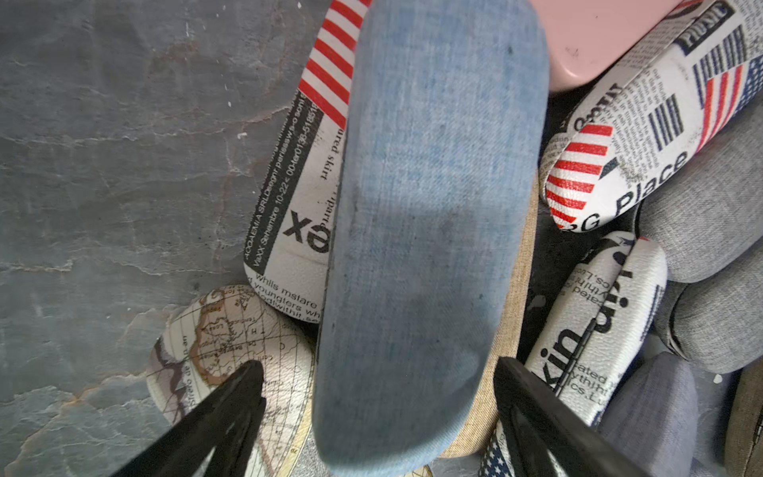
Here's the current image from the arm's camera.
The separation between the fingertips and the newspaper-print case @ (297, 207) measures 6.9 cm.
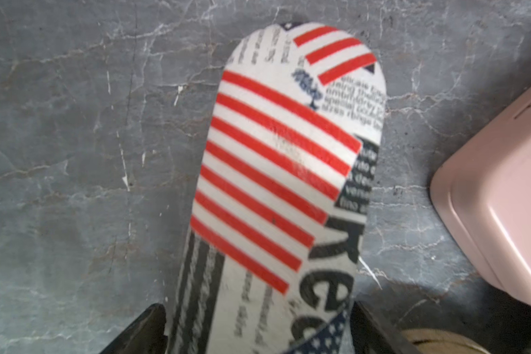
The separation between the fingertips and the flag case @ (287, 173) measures 6.4 cm.
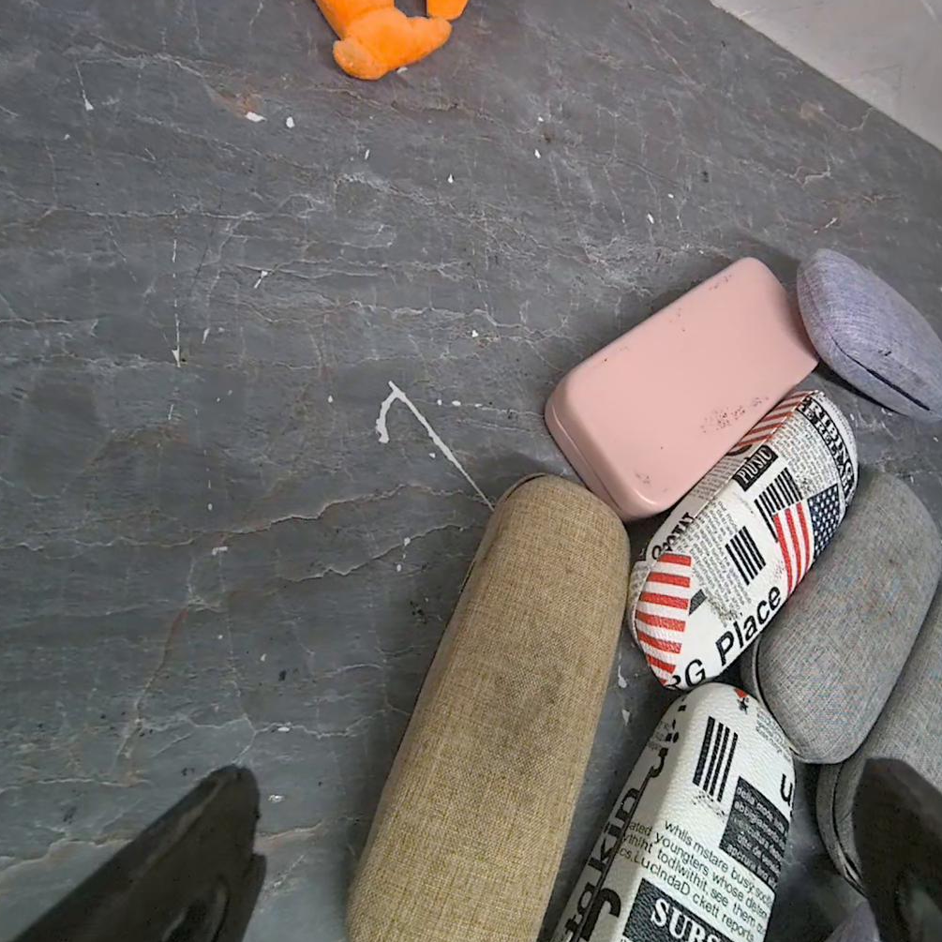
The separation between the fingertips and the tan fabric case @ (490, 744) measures 11.1 cm.
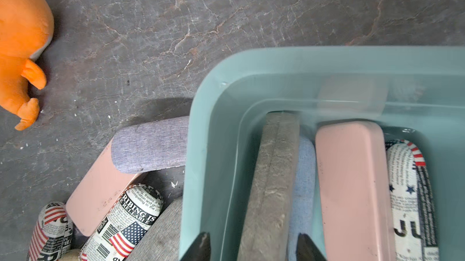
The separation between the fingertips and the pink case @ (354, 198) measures 14.4 cm.
